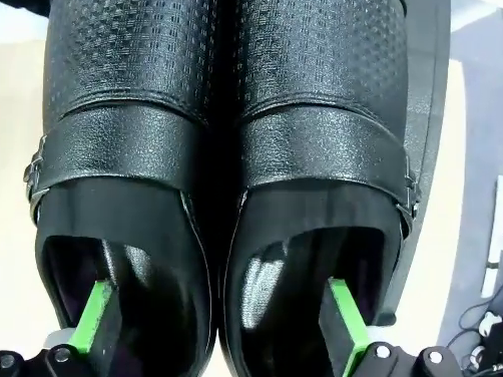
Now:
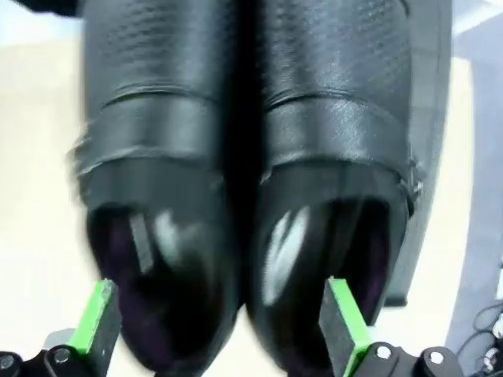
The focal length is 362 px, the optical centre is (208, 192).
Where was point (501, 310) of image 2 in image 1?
[486, 308]
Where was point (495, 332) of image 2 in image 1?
[481, 330]
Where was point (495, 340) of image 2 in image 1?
[481, 338]
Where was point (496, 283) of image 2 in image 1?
[482, 282]
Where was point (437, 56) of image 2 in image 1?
[434, 58]
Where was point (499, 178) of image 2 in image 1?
[485, 178]
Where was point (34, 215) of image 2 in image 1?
[10, 224]
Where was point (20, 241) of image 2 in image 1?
out of view
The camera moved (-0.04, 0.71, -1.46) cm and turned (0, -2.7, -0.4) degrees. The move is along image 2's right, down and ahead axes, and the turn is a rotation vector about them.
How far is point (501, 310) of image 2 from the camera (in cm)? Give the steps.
In image 1: (486, 308)
Lens distortion: too large to triangulate
Estimated depth ≈ 111.9 cm
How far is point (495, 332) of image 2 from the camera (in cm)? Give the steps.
In image 1: (481, 330)
Lens distortion: too large to triangulate
Estimated depth ≈ 111.3 cm
